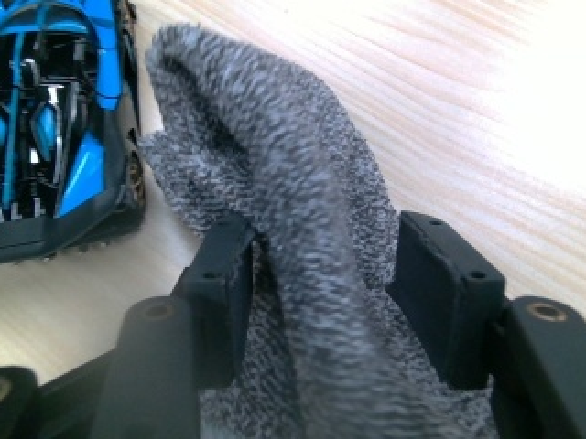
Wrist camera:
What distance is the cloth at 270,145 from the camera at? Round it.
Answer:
Approximately 10 centimeters.
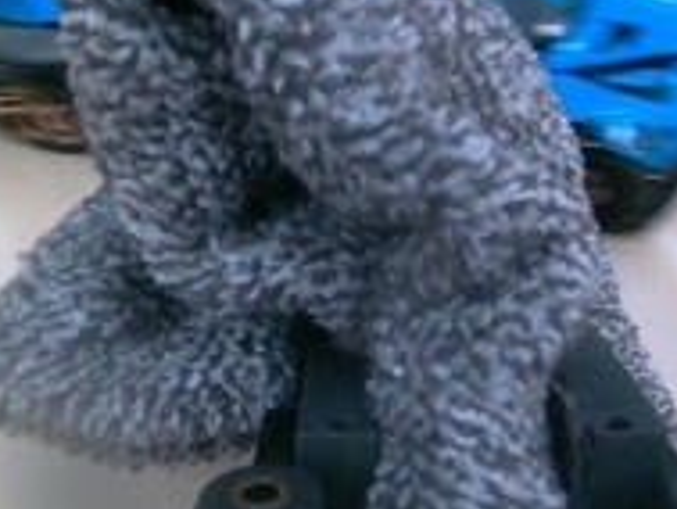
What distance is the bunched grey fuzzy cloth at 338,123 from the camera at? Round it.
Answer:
Approximately 8 centimeters.
